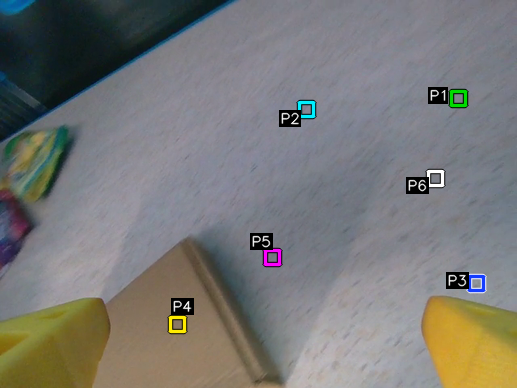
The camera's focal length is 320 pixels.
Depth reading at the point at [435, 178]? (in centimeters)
26.8 centimetres
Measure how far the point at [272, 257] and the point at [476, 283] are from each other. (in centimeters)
16.1 centimetres
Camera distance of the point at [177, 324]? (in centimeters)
25.9 centimetres
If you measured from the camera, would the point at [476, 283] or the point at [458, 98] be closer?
The point at [476, 283]
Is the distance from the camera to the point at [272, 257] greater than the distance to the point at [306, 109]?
No
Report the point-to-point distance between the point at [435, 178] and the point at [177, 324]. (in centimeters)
24.8 centimetres
